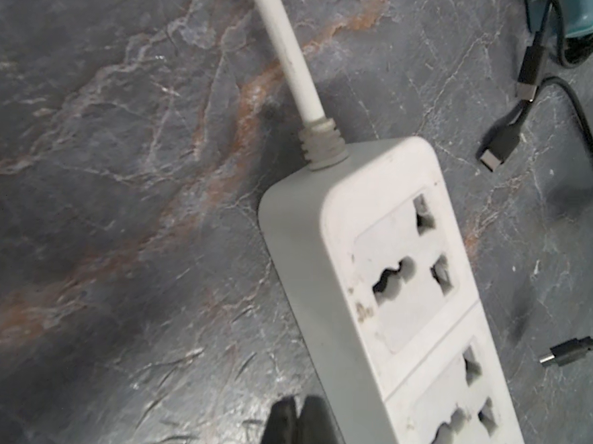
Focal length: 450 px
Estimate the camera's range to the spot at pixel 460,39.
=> In camera coordinates, the spot at pixel 460,39 has a depth of 0.186 metres.
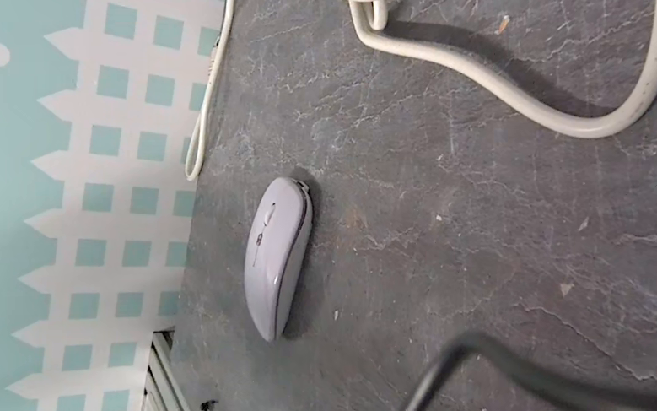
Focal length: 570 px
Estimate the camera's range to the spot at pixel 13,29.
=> In camera coordinates, the spot at pixel 13,29 has a depth of 0.555 metres.
